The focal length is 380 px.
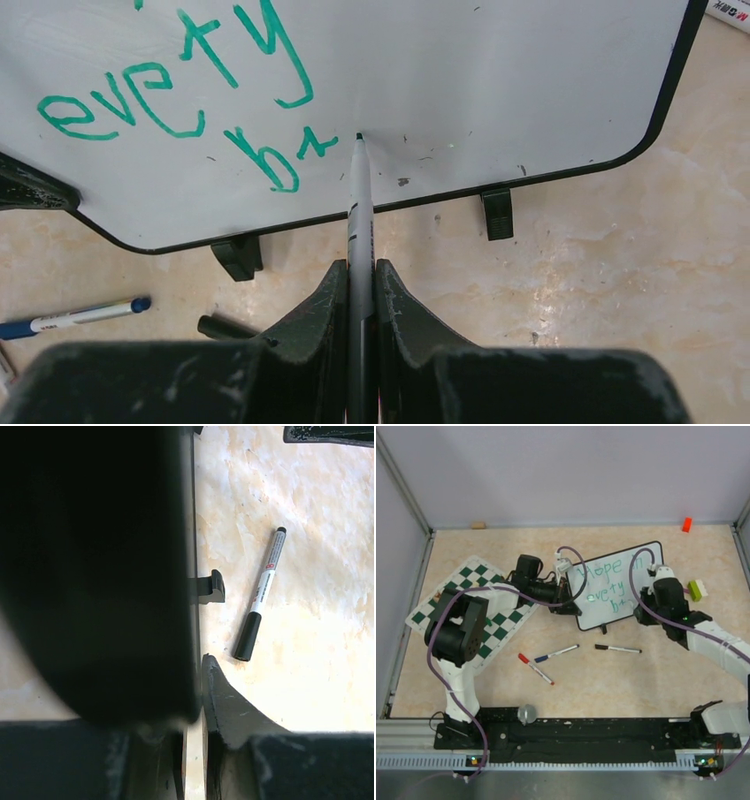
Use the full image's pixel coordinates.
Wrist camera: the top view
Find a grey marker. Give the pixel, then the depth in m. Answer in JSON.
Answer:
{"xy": [358, 203], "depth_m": 0.148}

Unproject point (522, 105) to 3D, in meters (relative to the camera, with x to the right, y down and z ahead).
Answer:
(0.062, -0.046, 0.162)

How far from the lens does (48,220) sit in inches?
11.34

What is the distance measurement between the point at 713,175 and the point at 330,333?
0.219 meters

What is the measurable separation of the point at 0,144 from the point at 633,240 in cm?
31.3

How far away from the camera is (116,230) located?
223mm

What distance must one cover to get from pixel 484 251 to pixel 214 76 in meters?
0.162

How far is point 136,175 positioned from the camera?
0.190 m

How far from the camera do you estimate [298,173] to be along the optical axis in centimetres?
19.2

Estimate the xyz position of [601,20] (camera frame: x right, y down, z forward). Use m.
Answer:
(0.080, -0.069, 0.134)

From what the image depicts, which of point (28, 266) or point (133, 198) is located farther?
point (28, 266)

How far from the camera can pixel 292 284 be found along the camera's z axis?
245 millimetres

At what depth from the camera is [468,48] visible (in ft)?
0.466

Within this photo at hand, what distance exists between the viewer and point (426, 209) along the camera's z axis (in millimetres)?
225

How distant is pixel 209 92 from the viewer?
15.5 centimetres

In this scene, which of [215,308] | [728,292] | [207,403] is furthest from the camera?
[215,308]

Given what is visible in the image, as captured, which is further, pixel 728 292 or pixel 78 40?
pixel 728 292

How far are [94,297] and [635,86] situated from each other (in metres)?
0.358
